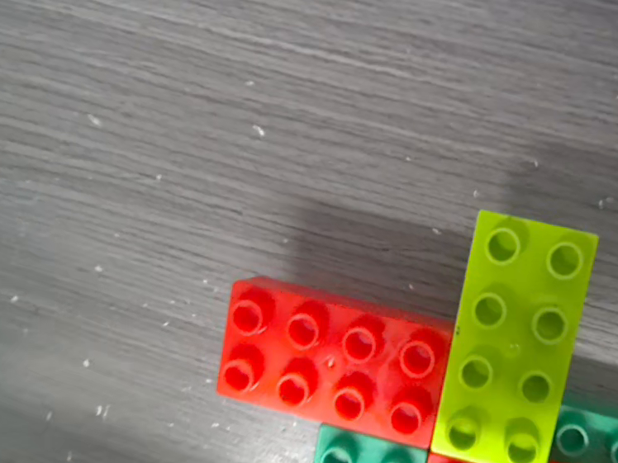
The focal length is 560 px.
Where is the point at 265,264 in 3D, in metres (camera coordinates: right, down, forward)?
(-0.014, 0.012, 0.203)

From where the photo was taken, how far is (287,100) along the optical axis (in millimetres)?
200

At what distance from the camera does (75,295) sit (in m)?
0.23

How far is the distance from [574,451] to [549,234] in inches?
2.42

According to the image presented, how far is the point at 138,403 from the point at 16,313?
5.8 cm

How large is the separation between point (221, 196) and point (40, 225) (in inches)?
2.87

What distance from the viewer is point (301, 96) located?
19.9cm

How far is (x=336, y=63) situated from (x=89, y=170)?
0.324ft

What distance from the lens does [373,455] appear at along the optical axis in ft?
0.51

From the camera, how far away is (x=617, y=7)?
163 millimetres

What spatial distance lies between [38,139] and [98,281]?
0.05 metres

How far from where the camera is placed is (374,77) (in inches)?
7.48

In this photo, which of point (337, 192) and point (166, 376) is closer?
point (337, 192)

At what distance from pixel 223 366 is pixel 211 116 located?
8.8 centimetres

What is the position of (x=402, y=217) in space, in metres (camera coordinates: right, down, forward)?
(0.032, -0.004, 0.187)

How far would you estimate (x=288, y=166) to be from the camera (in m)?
0.20

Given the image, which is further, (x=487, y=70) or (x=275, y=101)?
(x=275, y=101)

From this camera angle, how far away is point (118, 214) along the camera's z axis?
223 millimetres

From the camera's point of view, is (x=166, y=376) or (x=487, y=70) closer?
(x=487, y=70)

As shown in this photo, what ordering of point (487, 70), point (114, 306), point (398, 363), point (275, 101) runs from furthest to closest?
point (114, 306), point (275, 101), point (487, 70), point (398, 363)

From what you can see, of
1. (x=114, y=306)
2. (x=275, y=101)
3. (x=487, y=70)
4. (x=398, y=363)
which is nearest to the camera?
(x=398, y=363)

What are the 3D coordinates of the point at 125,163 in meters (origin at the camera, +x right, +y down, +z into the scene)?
(-0.063, -0.021, 0.222)

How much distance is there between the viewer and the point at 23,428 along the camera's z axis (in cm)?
23.8
